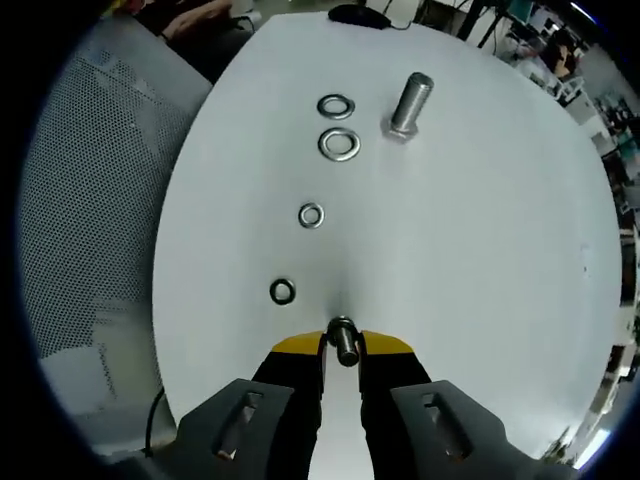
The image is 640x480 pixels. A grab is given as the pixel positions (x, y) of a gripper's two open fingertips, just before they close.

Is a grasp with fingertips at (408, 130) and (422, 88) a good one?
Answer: Yes

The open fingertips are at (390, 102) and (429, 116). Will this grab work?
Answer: Yes

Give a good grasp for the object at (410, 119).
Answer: [[386, 96], [433, 118]]

